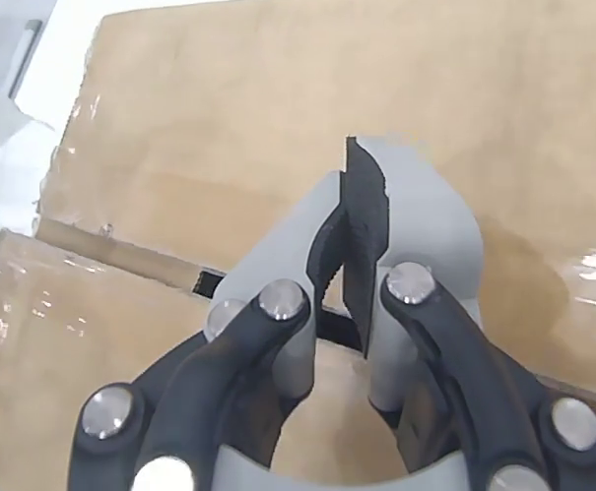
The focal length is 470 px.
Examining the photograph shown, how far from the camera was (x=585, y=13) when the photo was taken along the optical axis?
0.118 meters

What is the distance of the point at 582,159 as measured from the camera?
0.384 feet

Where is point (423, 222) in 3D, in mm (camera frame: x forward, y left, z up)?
(96, -25, 5)

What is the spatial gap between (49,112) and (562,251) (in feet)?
2.070

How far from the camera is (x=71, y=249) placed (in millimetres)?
243

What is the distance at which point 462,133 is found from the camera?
137mm

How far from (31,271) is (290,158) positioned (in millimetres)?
151

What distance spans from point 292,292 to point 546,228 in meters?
0.076

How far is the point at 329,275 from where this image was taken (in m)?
0.107

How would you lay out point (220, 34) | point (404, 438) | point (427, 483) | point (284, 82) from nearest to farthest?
point (427, 483), point (404, 438), point (284, 82), point (220, 34)

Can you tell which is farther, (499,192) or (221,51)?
(221,51)

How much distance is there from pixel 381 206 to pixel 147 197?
0.143 meters

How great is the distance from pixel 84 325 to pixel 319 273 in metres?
0.155

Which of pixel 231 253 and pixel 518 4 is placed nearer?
pixel 518 4

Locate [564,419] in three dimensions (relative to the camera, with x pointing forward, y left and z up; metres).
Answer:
(0.069, -0.039, -0.026)

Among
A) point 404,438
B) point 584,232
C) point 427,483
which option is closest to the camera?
point 427,483

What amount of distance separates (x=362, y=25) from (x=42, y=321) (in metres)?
0.193

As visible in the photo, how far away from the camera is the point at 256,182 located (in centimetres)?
18.1

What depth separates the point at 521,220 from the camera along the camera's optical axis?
4.94 inches

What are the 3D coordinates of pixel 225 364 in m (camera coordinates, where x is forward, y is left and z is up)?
(0.078, 0.012, -0.018)

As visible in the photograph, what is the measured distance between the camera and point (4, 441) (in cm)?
23.8

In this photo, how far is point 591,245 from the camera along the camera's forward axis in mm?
115

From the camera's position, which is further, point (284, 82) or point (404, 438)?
point (284, 82)
